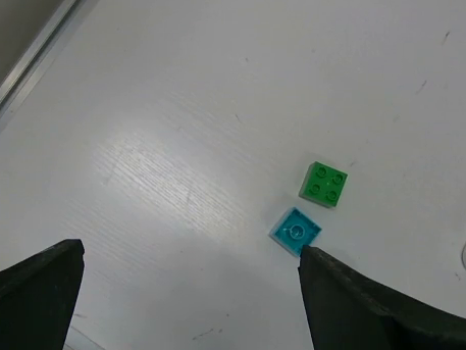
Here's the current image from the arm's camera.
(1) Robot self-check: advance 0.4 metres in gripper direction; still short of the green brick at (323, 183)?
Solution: no
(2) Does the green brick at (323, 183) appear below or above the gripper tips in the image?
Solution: above
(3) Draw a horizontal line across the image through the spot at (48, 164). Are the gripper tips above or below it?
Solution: below
